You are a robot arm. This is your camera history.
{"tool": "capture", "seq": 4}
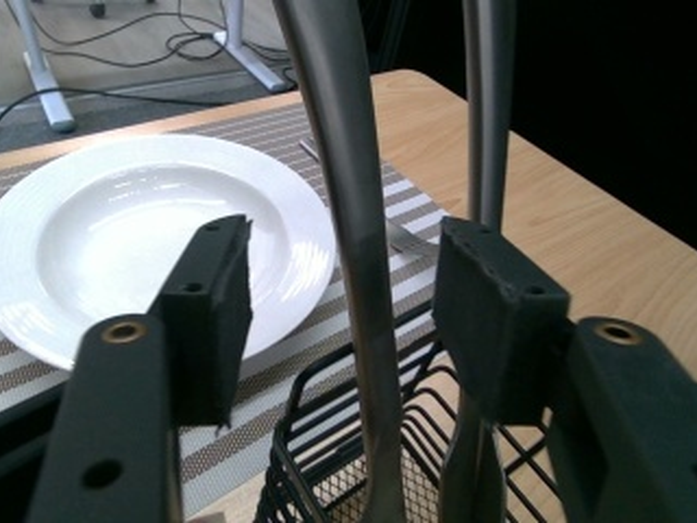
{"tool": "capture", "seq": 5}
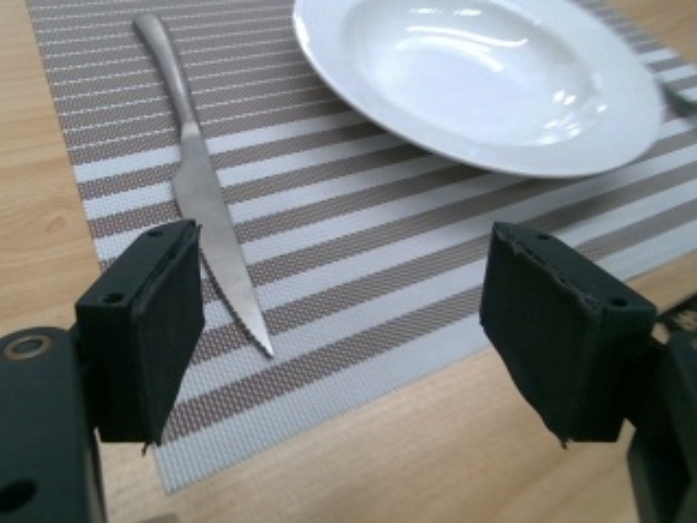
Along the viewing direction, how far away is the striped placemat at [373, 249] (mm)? about 216 millimeters
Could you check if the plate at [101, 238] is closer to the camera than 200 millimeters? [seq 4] no
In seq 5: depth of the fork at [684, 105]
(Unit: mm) about 342 millimeters
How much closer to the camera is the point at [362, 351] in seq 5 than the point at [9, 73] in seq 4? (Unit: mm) 1383 millimeters
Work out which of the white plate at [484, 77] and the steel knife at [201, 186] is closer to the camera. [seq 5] the steel knife
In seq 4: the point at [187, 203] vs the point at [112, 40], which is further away the point at [112, 40]
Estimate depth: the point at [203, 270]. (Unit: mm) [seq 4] about 78 millimeters
